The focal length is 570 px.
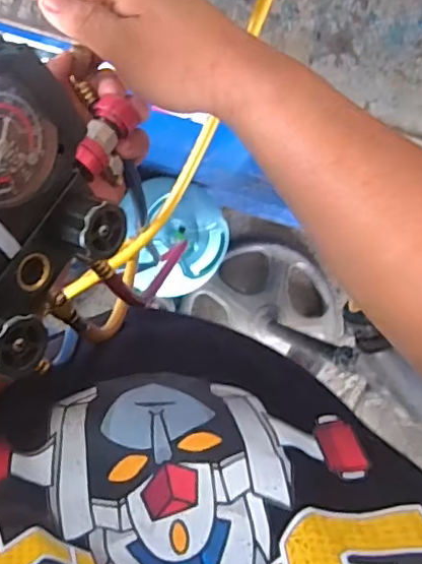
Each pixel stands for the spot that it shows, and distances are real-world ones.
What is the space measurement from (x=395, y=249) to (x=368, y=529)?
14.2cm

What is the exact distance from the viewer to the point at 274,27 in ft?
1.71

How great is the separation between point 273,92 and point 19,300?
0.18 meters

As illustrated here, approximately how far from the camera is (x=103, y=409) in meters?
0.32

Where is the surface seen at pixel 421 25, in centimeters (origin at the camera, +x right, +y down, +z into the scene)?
(19.8, -24.5, 54.9)

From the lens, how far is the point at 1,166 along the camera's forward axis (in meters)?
0.28

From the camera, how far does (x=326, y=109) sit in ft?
1.05

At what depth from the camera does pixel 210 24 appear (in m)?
0.31

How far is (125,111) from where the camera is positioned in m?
0.36

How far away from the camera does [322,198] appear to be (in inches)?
13.21

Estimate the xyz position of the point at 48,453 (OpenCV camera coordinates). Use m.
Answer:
(-0.085, 0.087, 0.302)

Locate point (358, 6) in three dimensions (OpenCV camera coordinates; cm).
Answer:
(13.9, -26.1, 53.6)

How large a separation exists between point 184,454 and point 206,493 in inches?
0.86

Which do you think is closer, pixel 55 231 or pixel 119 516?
pixel 119 516

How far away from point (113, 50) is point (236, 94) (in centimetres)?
7.4

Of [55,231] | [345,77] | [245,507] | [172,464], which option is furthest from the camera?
[345,77]

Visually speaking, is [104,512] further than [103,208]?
No

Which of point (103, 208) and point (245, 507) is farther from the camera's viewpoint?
point (103, 208)

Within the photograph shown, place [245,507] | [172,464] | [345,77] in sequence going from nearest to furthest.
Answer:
[245,507] → [172,464] → [345,77]

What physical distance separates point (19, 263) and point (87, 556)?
145mm

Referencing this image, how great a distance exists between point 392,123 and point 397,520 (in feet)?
1.32

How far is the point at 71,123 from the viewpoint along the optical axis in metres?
0.30

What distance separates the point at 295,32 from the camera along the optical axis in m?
0.53
